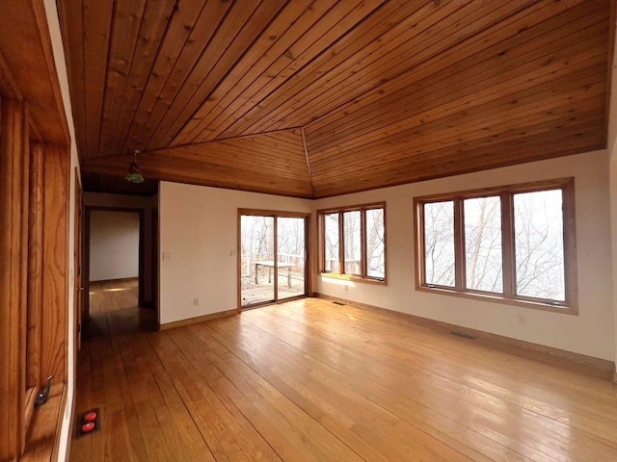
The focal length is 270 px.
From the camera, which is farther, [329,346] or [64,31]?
[329,346]

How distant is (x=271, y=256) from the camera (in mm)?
5738

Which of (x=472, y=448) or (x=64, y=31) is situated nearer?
(x=64, y=31)

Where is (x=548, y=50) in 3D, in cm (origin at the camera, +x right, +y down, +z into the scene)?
(183, -138, 207)

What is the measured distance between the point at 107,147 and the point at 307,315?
3.84 metres

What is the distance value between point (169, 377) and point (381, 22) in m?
3.57

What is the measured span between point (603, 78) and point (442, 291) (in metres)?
2.96

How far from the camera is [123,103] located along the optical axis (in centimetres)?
211

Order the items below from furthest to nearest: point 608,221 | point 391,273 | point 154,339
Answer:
point 391,273 > point 154,339 > point 608,221

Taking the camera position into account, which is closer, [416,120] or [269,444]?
[269,444]

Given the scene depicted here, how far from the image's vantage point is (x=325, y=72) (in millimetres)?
2254

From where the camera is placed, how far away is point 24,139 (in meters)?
1.01

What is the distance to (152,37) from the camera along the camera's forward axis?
56.7 inches

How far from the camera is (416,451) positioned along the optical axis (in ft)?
5.99

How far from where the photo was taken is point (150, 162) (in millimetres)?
3783

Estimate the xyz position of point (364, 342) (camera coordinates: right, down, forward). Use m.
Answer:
(0.76, 1.51, 3.67)

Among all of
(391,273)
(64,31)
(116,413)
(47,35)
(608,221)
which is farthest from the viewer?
(391,273)

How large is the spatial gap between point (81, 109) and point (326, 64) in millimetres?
1929

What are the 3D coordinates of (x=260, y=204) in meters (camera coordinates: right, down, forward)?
(-0.96, -0.53, 5.46)

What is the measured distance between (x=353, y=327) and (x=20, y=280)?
394 centimetres

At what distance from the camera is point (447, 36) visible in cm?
194

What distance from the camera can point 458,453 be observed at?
180cm

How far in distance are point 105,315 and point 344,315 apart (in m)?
4.38
